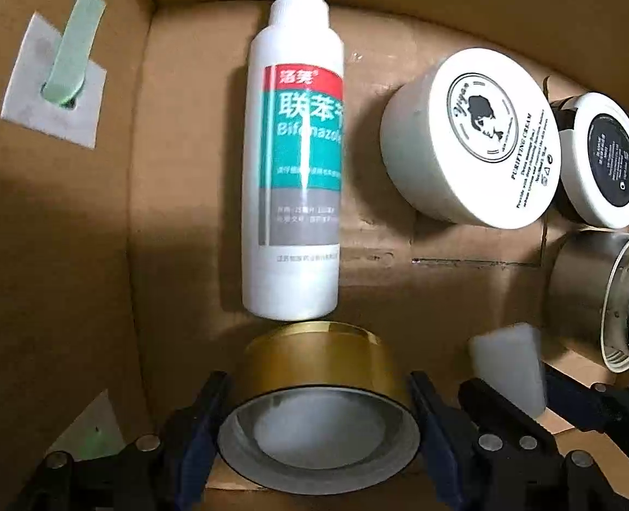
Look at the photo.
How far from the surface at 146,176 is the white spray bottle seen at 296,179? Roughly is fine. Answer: 0.07m
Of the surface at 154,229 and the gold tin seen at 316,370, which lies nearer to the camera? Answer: The gold tin seen at 316,370
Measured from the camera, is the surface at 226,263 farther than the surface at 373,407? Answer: Yes
